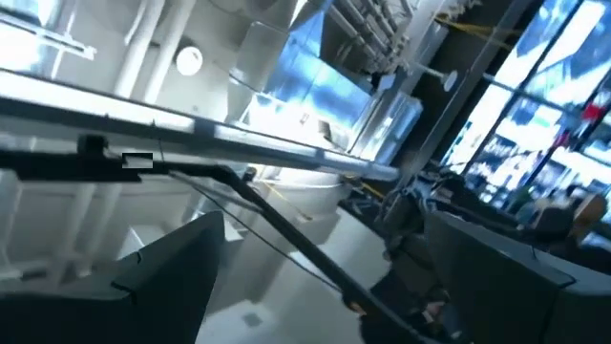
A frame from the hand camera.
Q: Range to the surface at (527,196)? I need it in metres.
A: 3.19 metres
Q: Looking at this photo, would you say the surface at (383,101) is nearer to the camera than the surface at (359,22)? (yes/no)
A: No
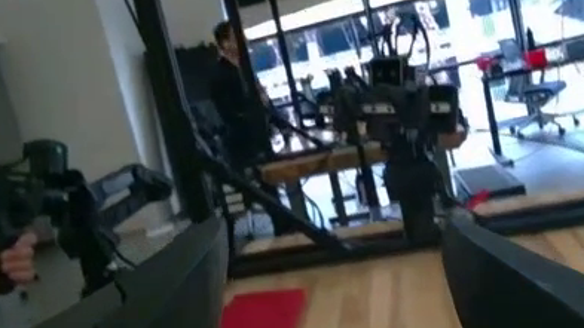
Q: Range to the surface at (453,37)? I need it in metres.
A: 4.54 metres
Q: Looking at this photo, would you say the surface at (335,281) is nearer to the camera than the surface at (526,141)? (yes/no)
A: Yes
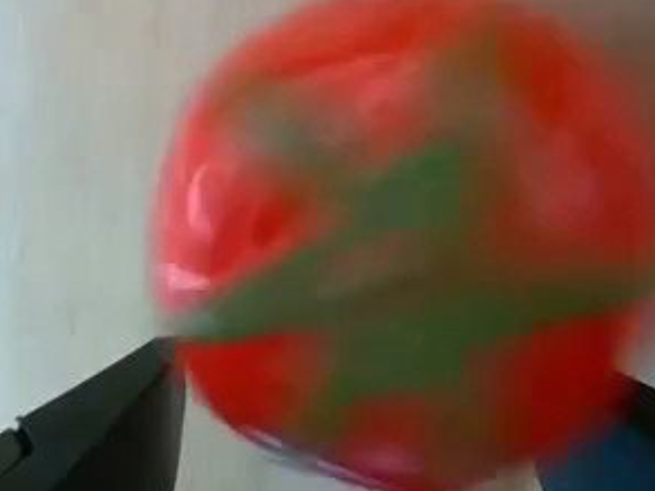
Q: Range to the surface at (385,79)? I need it in metres.
A: 0.08 metres
Q: Looking at this photo, would you say the surface at (258,485) is nearer to the camera than the surface at (399,246)? (yes/no)
A: No
